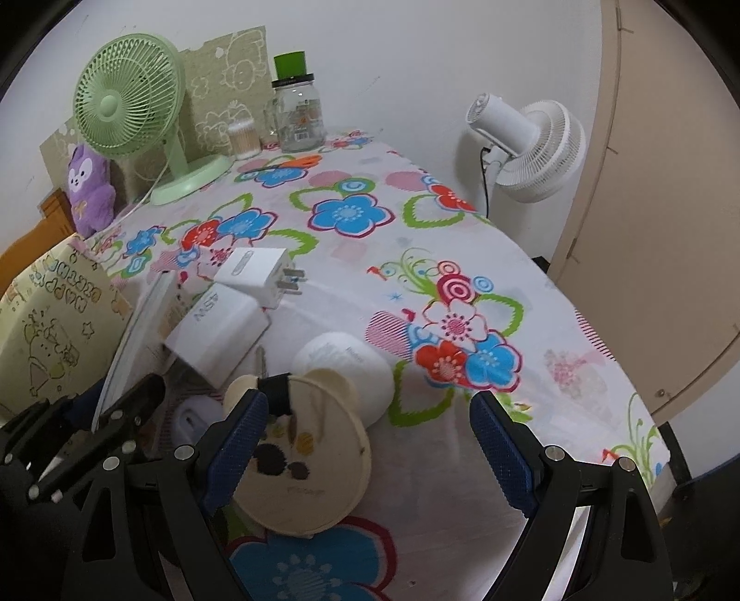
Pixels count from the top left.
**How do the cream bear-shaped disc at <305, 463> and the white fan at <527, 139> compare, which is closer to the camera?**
the cream bear-shaped disc

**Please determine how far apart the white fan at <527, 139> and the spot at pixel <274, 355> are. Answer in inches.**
25.7 inches

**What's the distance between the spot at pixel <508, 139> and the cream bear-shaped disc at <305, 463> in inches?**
26.5 inches

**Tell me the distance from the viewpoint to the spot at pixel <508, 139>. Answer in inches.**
18.9 inches

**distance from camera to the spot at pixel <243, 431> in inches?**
3.4 inches

